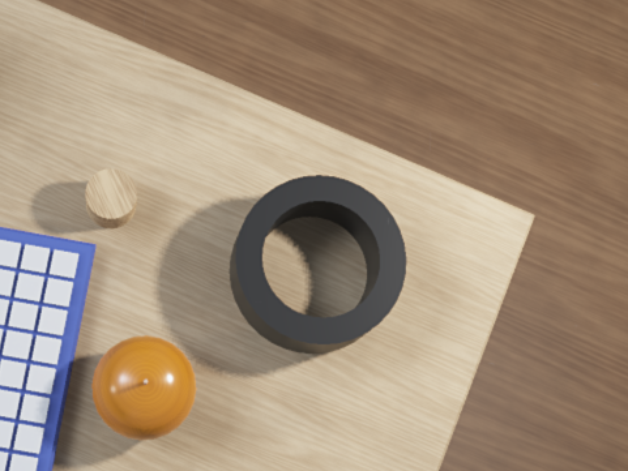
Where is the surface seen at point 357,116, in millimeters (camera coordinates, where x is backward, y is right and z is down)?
(-1722, 53, -145)

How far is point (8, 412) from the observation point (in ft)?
2.902

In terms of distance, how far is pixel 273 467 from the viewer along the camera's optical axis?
918 millimetres

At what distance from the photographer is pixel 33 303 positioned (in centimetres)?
90.4

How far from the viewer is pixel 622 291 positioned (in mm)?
1724

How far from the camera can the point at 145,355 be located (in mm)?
865

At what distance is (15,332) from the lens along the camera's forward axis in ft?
2.937

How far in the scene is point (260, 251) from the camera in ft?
2.943

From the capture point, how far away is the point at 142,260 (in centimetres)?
93.4

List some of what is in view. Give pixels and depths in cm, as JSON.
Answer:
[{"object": "cylinder", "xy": [111, 198], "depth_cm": 90.7}]

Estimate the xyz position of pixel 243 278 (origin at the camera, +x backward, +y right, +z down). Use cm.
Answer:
(-89.2, -4.5, 2.7)
